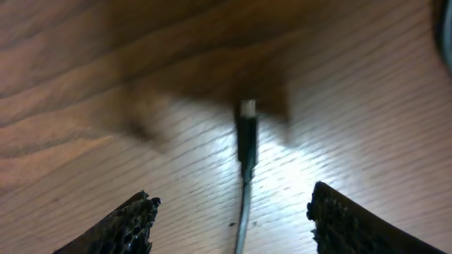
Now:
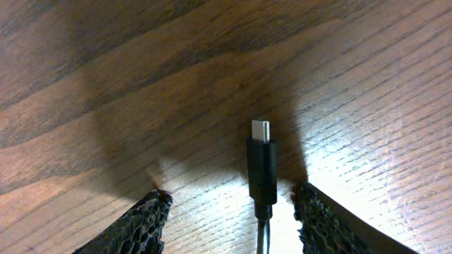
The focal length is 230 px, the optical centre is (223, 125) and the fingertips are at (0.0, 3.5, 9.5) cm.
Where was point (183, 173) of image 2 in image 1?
[184, 143]
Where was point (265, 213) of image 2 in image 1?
[247, 172]
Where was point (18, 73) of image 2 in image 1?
[61, 54]
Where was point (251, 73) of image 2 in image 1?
[242, 64]
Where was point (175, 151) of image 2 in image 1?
[179, 123]
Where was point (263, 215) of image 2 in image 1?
[246, 174]
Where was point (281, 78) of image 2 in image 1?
[266, 69]
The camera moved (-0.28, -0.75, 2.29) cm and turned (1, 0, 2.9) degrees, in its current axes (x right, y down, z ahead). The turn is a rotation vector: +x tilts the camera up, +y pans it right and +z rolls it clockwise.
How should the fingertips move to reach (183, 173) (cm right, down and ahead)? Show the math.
In image 1: (184, 143)
Lens distortion: small
With the camera's turn undone = (184, 143) rotated by (-1, 0, -2.9) degrees = (185, 149)
Parallax in y = 149 - 173 = -24 px
Pixels from centre = 149 - 125 = 24 px
Depth = (focal length * move down - pixels from centre * move ahead) / parallax = (230 * (-0.75) - 24 * 2.29) / (-24) = (-172.5 - 54.96) / (-24) = -227.46 / (-24) = 9.5 cm
Right of the camera = (x - centre x) * depth / focal length = (183 - 223) * 9.5 / 230 = -1.7 cm
Down from the camera = (y - centre y) * depth / focal length = (173 - 125) * 9.5 / 230 = 2.0 cm
Offset = (right, down, depth) - fingertips = (-1.7, 2.0, 9.5) - (0.0, 3.5, 9.5) = (-1.7, -1.5, 0.0) cm
Between the fingers? maybe
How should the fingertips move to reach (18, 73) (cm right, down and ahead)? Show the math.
In image 1: (61, 54)
Lens distortion: small
With the camera's turn undone = (61, 54) rotated by (-1, 0, -2.9) degrees = (59, 67)
Parallax in x = 59 - 18 = 41 px
Pixels from centre = 59 - 223 = -164 px
Depth = (focal length * move right - pixels from centre * move ahead) / parallax = (230 * (-0.28) - (-164) * 2.29) / 41 = (-64.4 - (-375.56)) / 41 = 311.16 / 41 = 7.6 cm
Right of the camera = (x - centre x) * depth / focal length = (18 - 223) * 7.6 / 230 = -6.8 cm
Down from the camera = (y - centre y) * depth / focal length = (73 - 125) * 7.6 / 230 = -1.7 cm
Offset = (right, down, depth) - fingertips = (-6.8, -1.7, 7.6) - (0.0, 3.5, 9.5) = (-6.8, -5.2, -1.9) cm
Between the fingers? no
